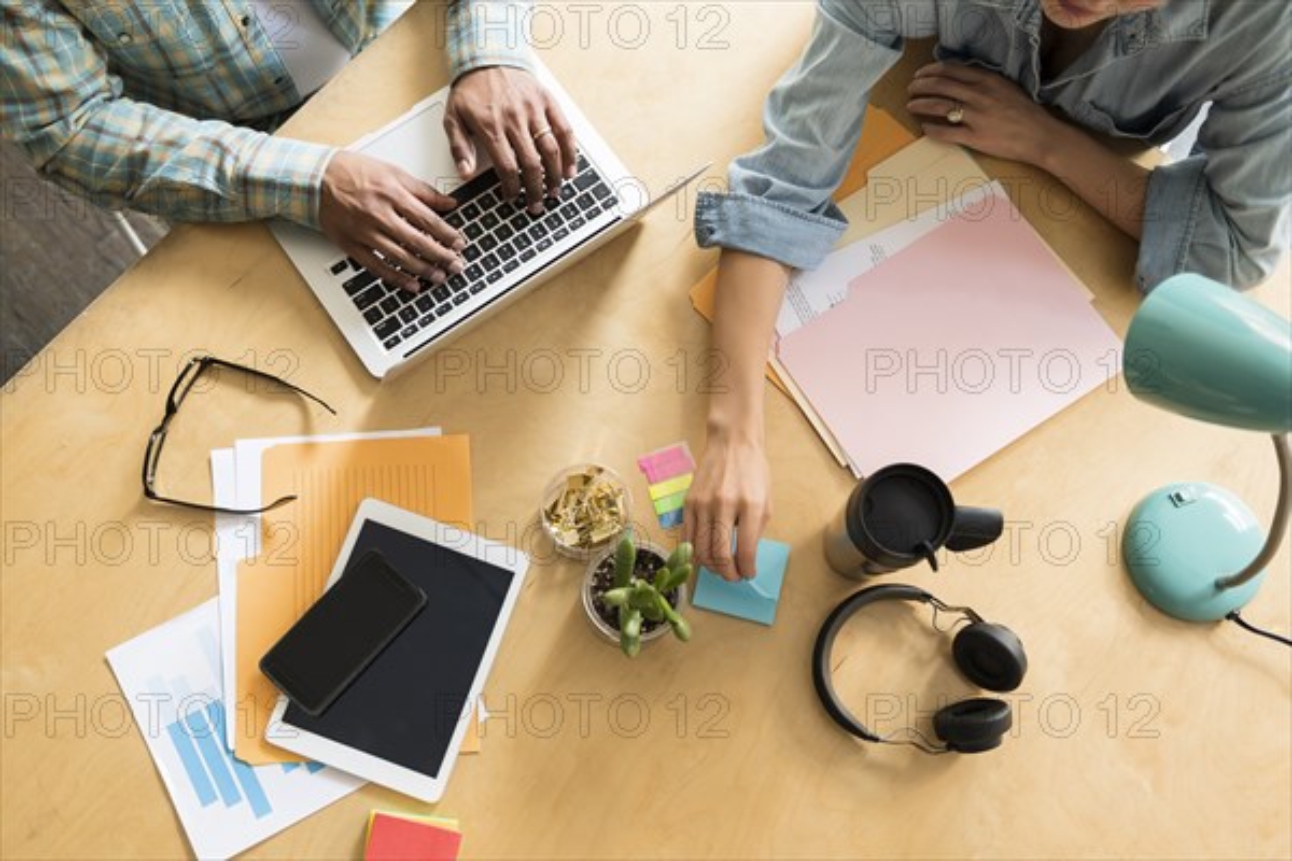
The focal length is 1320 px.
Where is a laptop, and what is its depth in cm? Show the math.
Position in the image: (483, 227)
Endpoints: (324, 304), (707, 166)
Apparent size = √((707 − 324)² + (304 − 166)²) = 407 px
Actual size ≈ 40.7 cm
Depth = focal length × actual size ÷ apparent size = 1320 × 40.7 ÷ 407 = 132.0 cm
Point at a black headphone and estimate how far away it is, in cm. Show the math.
Position in the image: (972, 657)
Endpoints: (817, 640), (1013, 689)
Apparent size = √((1013 − 817)² + (689 − 640)²) = 202 px
Actual size ≈ 18.6 cm
Depth = focal length × actual size ÷ apparent size = 1320 × 18.6 ÷ 202 = 121.5 cm
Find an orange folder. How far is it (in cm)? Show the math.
Position in the image: (321, 541)
Endpoints: (235, 752), (412, 438)
Apparent size = √((412 − 235)² + (752 − 438)²) = 360 px
Actual size ≈ 34.4 cm
Depth = focal length × actual size ÷ apparent size = 1320 × 34.4 ÷ 360 = 126.1 cm
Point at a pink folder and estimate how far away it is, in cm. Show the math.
Position in the image: (955, 347)
Endpoints: (812, 403), (1084, 295)
Apparent size = √((1084 − 812)² + (403 − 295)²) = 293 px
Actual size ≈ 29.5 cm
Depth = focal length × actual size ÷ apparent size = 1320 × 29.5 ÷ 293 = 132.9 cm
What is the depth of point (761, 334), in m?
1.30
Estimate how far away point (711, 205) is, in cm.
133.0
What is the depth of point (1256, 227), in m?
1.31
